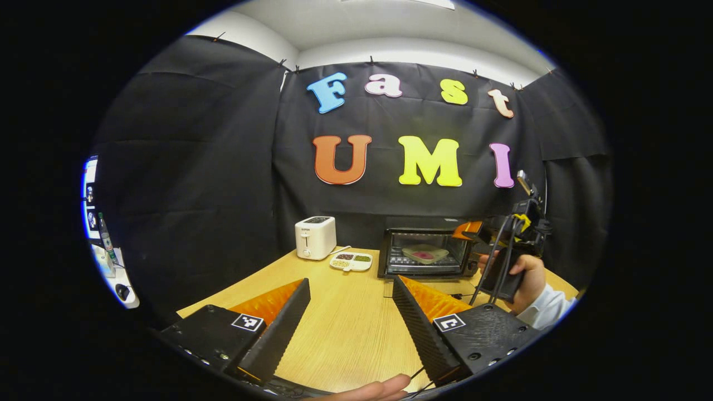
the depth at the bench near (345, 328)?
11.0 inches.
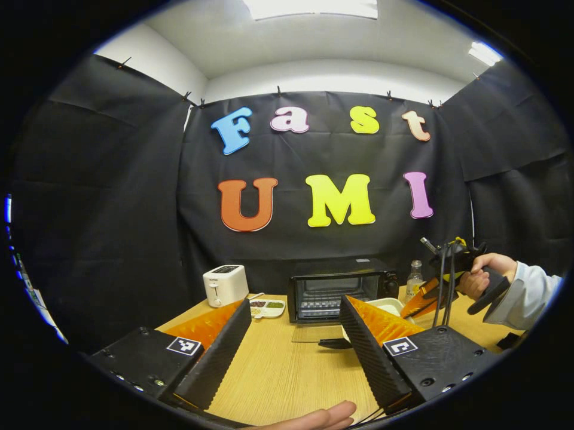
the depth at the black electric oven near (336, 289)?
26.4 inches.
